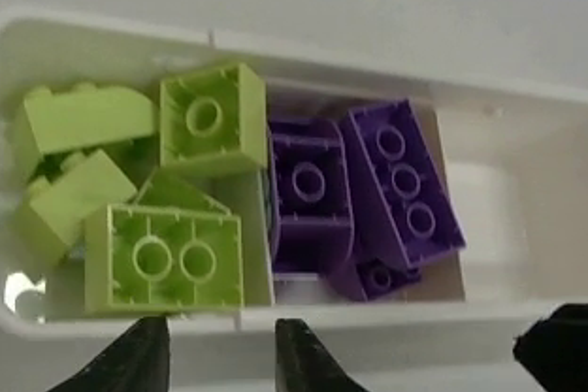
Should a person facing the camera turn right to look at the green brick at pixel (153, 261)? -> yes
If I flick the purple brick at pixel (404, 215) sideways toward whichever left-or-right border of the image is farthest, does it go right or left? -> left
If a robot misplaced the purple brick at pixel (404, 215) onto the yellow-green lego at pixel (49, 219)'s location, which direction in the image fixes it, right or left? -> right
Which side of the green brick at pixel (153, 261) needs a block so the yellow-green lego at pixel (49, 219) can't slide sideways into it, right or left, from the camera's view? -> left
